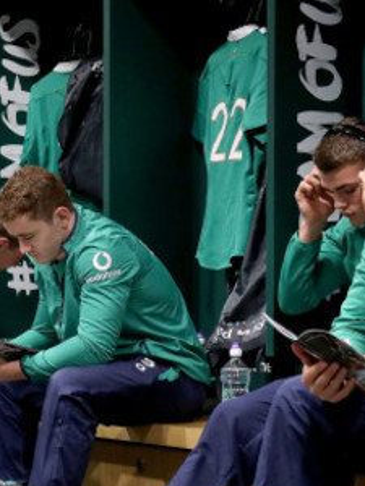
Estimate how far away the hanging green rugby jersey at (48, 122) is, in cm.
471.9
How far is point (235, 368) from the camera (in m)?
3.923
